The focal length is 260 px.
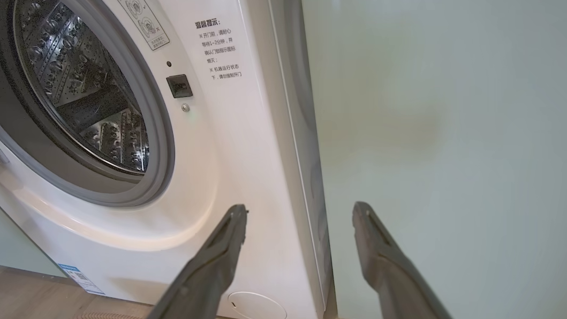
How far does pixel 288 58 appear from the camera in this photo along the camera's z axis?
23.1 centimetres

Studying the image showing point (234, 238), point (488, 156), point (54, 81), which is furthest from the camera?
point (54, 81)

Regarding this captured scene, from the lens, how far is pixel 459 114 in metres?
0.212

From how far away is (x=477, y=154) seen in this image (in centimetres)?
22.5

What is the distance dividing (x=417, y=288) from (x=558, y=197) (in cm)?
28.1

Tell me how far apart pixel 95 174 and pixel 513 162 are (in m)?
0.582

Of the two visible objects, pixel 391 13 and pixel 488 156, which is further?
pixel 488 156

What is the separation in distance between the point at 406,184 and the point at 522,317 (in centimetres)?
29.4

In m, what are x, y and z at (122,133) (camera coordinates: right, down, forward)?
(-0.348, -0.055, 0.582)

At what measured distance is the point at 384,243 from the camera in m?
0.080

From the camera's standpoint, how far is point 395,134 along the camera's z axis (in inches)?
9.19

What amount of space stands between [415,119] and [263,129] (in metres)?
0.138

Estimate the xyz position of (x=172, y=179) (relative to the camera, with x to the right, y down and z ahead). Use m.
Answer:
(-0.150, 0.028, 0.360)

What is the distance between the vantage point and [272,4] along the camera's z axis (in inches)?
8.22

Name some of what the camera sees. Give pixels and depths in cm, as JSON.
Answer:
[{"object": "drum", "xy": [77, 83], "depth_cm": 57.1}, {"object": "washing machine", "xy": [211, 189], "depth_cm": 34.1}, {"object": "pale cabinet", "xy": [463, 137], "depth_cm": 22.0}]

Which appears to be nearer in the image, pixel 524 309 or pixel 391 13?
pixel 391 13

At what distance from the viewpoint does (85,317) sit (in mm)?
454

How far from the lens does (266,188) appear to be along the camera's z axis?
0.297 metres
